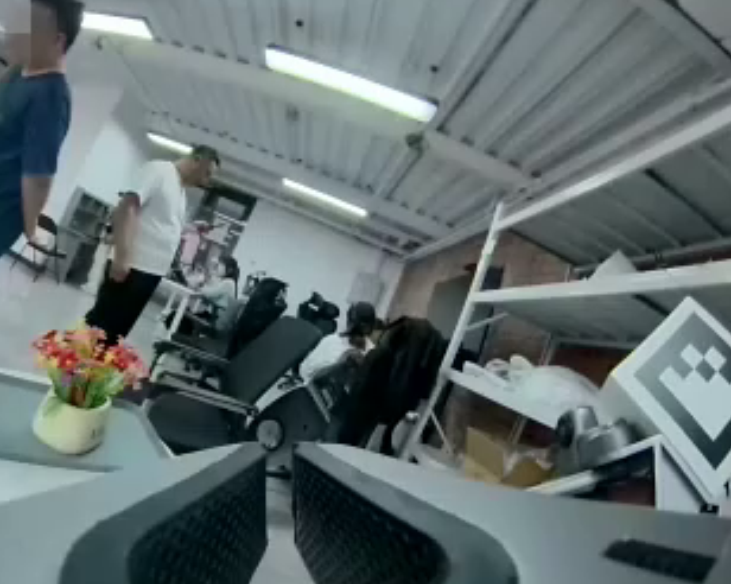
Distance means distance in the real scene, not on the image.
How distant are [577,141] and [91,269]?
5.412 metres

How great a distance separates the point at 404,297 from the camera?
17.785 ft

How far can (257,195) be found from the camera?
5.002m

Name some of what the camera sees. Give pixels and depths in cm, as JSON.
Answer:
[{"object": "tray", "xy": [3, 421], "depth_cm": 34.8}, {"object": "pot", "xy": [74, 428], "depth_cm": 39.2}]

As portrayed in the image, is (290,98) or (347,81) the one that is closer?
(347,81)

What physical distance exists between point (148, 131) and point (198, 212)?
1.465 meters

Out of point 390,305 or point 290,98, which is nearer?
point 290,98

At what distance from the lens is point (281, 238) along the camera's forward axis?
509.2 centimetres

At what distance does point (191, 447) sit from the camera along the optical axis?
1061 millimetres

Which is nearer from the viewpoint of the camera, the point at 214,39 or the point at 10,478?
the point at 10,478

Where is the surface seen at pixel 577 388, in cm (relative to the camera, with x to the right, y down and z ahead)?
(70.5, 31.3, 114.3)

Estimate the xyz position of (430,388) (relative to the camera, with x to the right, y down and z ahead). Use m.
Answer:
(0.330, 0.473, 1.793)

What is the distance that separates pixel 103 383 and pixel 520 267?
296.9 cm

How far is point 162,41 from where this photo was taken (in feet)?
8.466

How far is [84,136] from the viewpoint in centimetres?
345.1

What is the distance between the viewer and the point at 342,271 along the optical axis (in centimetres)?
534.7

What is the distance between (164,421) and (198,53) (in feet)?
10.500

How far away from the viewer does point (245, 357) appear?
1473 mm
